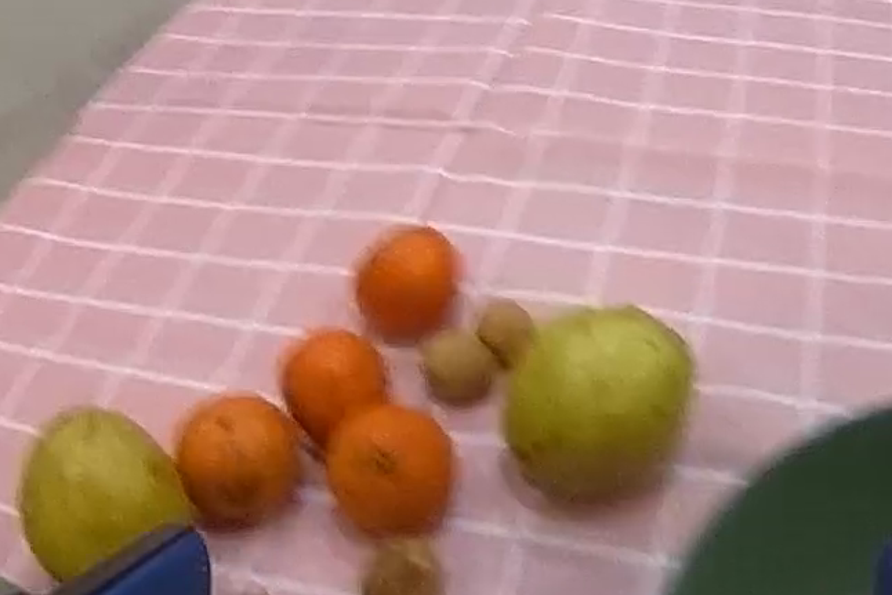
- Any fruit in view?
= yes
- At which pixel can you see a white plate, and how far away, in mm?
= no white plate in view
